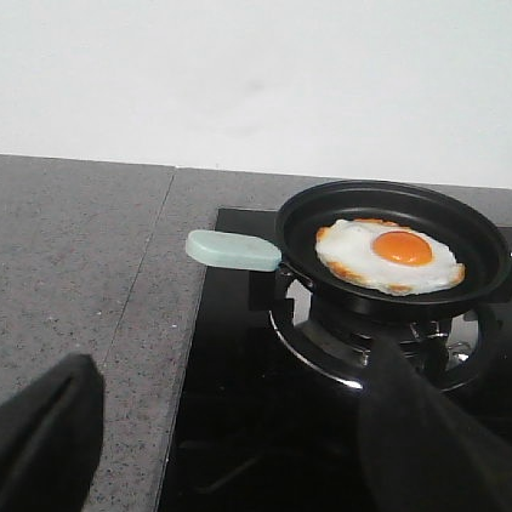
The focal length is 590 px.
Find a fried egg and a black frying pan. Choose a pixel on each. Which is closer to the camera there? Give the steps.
Fried egg: at (373, 254), depth ≈ 42.9 cm
Black frying pan: at (432, 212), depth ≈ 47.9 cm
Comparison: 42.9 < 47.9
Closer to the camera: fried egg
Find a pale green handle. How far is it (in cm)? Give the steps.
Position in the image: (211, 248)
Edges: (185, 245), (281, 256)
Size in pixels = √((281 − 185)² + (256 − 245)²) = 97 px
True size ≈ 6.2 cm
Depth = focal length × true size / size in pixels = 590 × 6.2 / 97 = 37.7 cm
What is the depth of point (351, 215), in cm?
49.1
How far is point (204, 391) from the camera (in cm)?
41.2
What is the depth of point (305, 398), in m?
0.409
